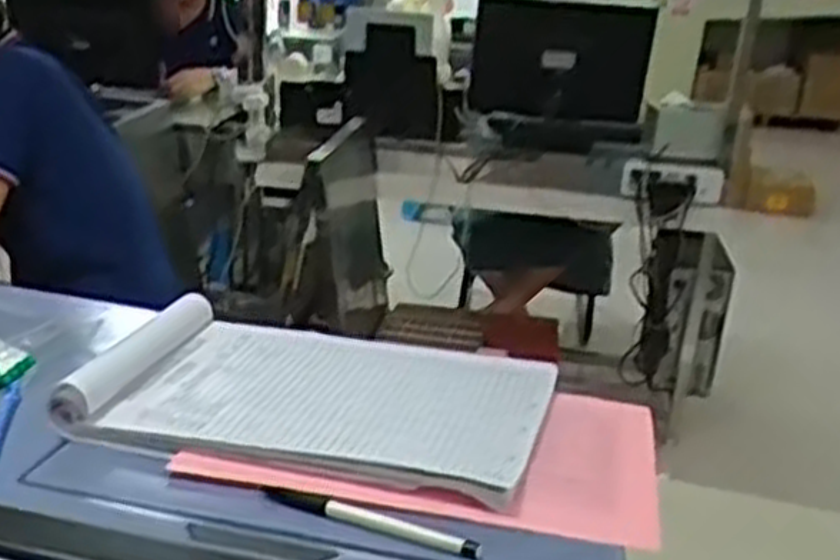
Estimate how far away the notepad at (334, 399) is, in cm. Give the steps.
Opposite edges: (72, 373), (533, 453)
Real size ~ 33.4 cm
Apparent size = sqrt((533 - 72)**2 + (453 - 373)**2) = 468 px
Focal length ~ 1090 px
Distance = focal length * real size / apparent size = 1090 * 33.4 / 468 = 77.8 cm
